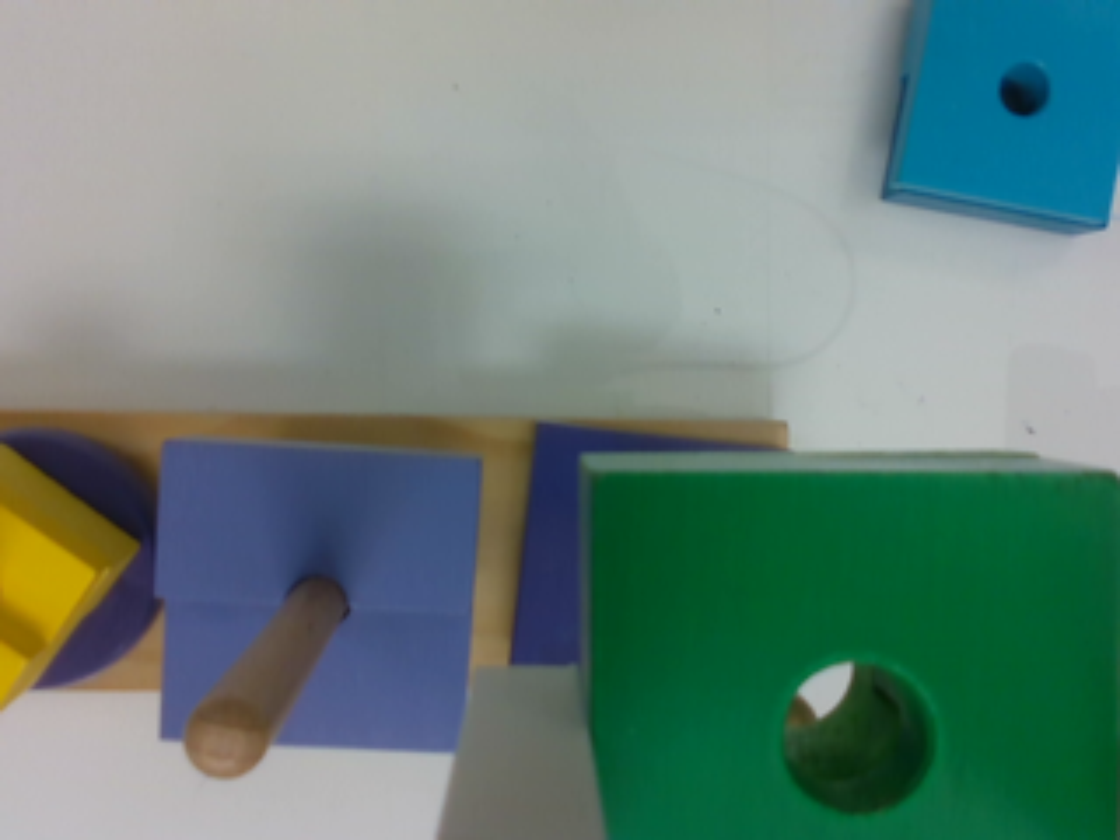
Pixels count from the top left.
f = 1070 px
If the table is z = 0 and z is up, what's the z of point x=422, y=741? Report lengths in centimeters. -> 8.0
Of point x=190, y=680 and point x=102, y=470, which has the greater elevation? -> point x=190, y=680
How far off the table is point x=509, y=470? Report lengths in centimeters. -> 1.8
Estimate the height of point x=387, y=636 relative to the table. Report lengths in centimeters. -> 8.2
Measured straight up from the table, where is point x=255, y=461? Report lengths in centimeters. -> 8.6
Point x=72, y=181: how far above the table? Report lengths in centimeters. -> 0.0
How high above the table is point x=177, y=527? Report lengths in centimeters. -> 8.7
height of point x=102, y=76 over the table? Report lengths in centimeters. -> 0.0
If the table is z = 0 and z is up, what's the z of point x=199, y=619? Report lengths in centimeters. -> 8.4
